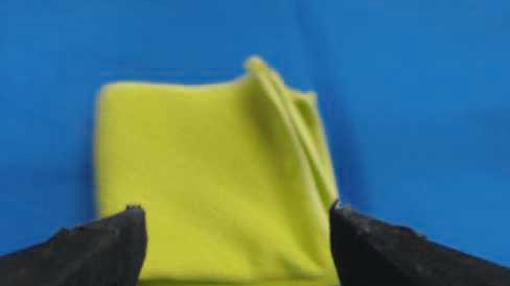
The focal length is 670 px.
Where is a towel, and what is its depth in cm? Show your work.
Location: (208, 186)
Edges: (96, 203), (332, 169)
Span in pixels = √((332 - 96)² + (203 - 169)²) = 238 px
True span ≈ 13.6 cm
Depth = focal length × true span / span in pixels = 670 × 13.6 / 238 = 38.3 cm
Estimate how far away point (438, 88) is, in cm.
44.5
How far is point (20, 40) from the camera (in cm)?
49.1
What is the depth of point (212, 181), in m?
0.379
